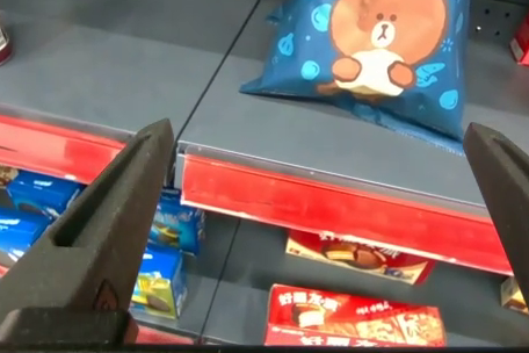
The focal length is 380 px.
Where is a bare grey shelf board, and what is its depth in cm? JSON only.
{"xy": [459, 289], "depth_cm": 69.1}
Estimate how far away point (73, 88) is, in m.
0.327
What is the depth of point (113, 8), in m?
0.436
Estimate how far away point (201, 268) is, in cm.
66.5
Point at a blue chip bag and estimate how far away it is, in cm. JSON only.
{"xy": [369, 47], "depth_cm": 28.9}
